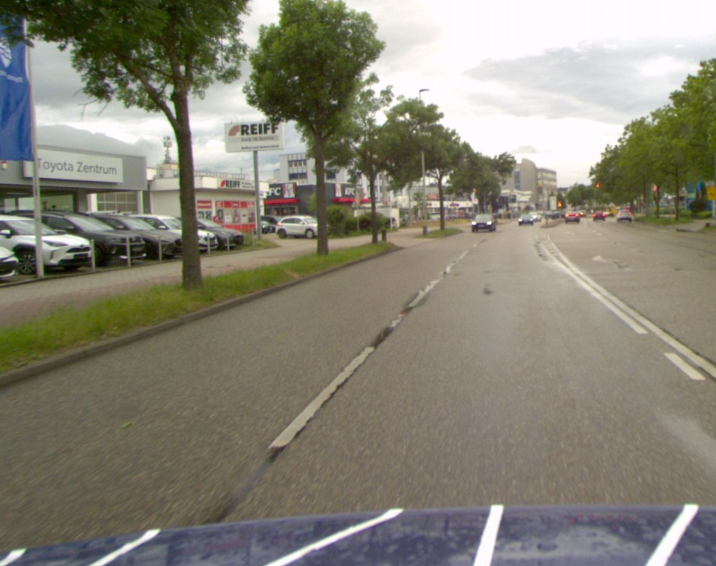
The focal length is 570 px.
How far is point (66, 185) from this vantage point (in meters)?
24.7

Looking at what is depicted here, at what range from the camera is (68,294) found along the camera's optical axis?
14.8 metres

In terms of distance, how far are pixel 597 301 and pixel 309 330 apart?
195 inches

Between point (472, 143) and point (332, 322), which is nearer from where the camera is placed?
point (332, 322)

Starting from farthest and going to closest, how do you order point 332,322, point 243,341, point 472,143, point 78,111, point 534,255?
point 472,143
point 534,255
point 78,111
point 332,322
point 243,341

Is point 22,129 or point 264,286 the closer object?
point 264,286

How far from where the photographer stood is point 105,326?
897 centimetres

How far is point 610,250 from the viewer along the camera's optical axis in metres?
20.7

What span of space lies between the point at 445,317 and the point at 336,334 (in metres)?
1.81

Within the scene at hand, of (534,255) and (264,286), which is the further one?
(534,255)

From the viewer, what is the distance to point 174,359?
8047 millimetres

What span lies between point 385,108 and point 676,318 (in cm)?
2000

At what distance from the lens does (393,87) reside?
25439 mm

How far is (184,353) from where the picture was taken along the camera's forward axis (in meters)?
8.26

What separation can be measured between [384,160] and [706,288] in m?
19.4

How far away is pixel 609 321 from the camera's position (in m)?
7.90

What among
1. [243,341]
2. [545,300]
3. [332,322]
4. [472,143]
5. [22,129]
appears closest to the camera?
[243,341]

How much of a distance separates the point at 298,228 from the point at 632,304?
34.8 metres

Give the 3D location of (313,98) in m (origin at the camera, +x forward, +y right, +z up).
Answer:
(17.66, -1.19, 5.55)

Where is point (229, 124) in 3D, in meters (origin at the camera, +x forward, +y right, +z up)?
(30.33, -6.01, 7.95)

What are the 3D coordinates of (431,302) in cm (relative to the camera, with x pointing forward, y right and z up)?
(1098, 148, -37)

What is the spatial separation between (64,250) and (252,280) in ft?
24.2

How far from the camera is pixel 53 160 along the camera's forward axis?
941 inches
